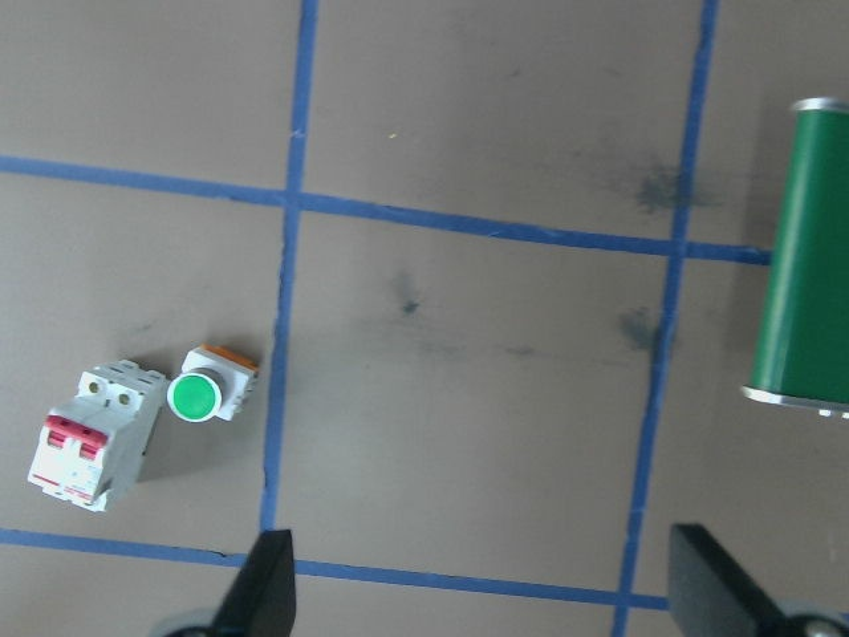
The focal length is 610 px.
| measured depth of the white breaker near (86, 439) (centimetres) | 34.4 |
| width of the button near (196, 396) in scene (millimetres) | 30 |
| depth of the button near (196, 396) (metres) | 0.365 |
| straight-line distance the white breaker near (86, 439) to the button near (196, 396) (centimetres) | 6.2 |
